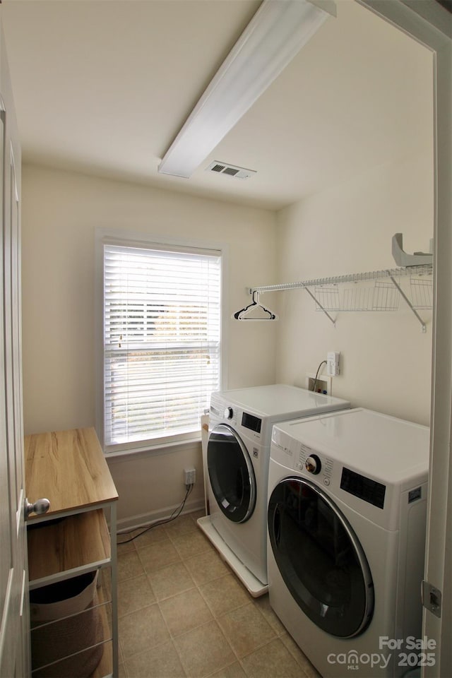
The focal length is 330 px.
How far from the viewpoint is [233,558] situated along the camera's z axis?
2.04 metres

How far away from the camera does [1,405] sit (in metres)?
0.56

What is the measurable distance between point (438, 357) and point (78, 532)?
1.68m

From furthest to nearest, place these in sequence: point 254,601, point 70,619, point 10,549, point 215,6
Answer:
point 254,601
point 70,619
point 215,6
point 10,549

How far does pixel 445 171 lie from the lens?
1.99 feet

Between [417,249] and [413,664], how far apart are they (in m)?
1.77

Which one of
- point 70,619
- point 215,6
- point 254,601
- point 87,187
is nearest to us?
point 215,6

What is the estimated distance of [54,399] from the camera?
214 cm

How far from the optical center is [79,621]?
4.59ft

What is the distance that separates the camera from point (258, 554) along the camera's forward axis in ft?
5.97

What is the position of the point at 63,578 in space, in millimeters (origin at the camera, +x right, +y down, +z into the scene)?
(-604, 891, 1241)

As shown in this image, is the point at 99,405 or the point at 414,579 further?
the point at 99,405

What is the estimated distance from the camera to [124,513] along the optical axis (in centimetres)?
238

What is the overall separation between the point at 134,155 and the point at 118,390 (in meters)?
1.49

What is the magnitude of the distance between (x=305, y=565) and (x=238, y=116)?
1959 mm

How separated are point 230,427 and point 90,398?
3.19ft

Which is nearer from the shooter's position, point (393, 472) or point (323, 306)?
point (393, 472)

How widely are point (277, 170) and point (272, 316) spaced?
1.13 m

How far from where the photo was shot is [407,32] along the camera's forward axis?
1.95 feet

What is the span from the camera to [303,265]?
2629 mm

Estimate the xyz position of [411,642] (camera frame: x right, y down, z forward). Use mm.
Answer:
(639, 1045, 1147)

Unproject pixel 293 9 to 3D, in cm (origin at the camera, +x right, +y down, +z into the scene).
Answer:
(19, -95, 96)
